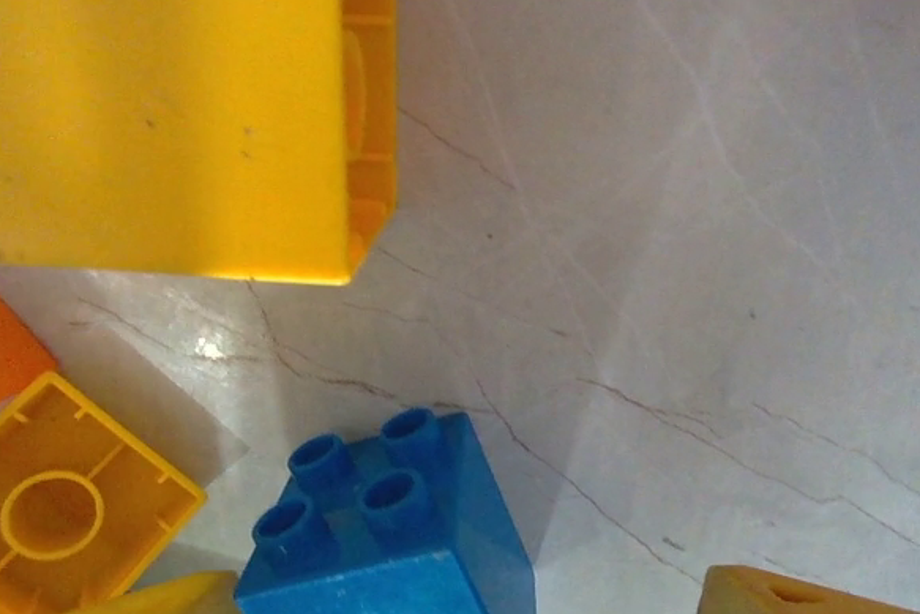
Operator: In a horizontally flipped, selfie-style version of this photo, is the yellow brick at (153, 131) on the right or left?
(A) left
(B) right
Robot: B
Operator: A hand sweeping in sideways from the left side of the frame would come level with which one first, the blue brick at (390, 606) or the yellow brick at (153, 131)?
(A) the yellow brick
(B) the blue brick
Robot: A
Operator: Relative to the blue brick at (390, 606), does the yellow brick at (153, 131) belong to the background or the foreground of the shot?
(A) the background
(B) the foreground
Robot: B
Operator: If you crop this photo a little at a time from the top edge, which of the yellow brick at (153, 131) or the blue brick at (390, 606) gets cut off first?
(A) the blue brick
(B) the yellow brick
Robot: B
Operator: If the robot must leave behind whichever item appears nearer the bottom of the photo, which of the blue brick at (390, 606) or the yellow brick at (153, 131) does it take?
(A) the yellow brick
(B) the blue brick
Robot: A
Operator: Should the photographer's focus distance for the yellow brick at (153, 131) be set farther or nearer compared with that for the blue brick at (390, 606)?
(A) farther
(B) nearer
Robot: B
